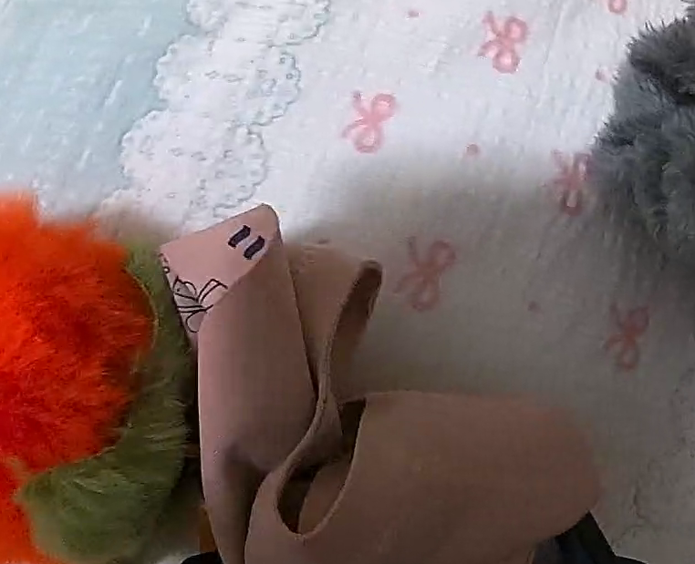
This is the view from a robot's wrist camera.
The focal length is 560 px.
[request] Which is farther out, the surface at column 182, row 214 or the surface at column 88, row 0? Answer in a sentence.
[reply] Looking at the surface at column 182, row 214 and the surface at column 88, row 0, the one further back is the surface at column 88, row 0.
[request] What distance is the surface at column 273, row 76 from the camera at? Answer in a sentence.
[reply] The depth at the surface at column 273, row 76 is 15.2 centimetres.
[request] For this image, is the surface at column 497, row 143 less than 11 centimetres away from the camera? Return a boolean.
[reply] false
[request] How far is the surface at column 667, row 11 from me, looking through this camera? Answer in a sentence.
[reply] The z-distance from the camera to the surface at column 667, row 11 is 15.7 centimetres.
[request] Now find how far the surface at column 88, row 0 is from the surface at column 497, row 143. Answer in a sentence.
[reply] distance from the surface at column 497, row 143 to the surface at column 88, row 0 is roughly 15.2 centimetres
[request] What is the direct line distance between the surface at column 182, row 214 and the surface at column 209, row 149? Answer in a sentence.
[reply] The surface at column 209, row 149 lies at a distance from the surface at column 182, row 214 of about 1.9 centimetres.
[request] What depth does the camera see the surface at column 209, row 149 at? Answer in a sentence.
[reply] The distance from the camera to the surface at column 209, row 149 is 14.8 centimetres.
